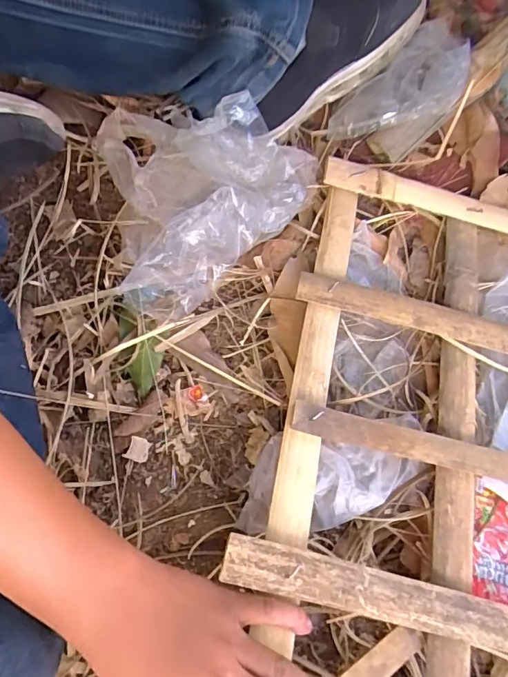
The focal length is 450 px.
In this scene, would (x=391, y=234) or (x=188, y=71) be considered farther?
(x=391, y=234)

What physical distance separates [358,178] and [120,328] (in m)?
0.282

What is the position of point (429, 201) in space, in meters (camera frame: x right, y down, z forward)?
(0.189, -0.148, 0.489)

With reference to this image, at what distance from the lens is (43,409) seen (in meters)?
0.395

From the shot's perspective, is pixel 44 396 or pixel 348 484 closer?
pixel 348 484

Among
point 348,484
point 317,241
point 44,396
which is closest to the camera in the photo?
point 348,484

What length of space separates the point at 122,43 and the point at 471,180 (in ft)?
1.265

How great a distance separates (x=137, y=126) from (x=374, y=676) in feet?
1.619

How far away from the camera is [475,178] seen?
0.504 m

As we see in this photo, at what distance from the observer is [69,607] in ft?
0.812

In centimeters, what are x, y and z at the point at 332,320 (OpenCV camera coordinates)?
(7.0, -1.6, 40.8)

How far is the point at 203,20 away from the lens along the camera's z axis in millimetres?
419

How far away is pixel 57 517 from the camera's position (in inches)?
9.65

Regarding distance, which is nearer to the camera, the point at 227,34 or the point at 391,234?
the point at 227,34

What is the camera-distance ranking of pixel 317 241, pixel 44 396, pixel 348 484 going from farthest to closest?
pixel 317 241, pixel 44 396, pixel 348 484

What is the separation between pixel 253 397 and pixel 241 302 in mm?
95

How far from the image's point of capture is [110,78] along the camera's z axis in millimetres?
437

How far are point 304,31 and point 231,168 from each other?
0.159 m

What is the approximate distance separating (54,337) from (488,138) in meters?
0.511

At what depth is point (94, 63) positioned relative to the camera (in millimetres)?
418

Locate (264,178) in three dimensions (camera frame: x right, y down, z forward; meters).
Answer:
(0.011, -0.162, 0.460)

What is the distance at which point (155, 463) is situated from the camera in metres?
0.392

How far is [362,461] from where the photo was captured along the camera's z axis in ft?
1.243
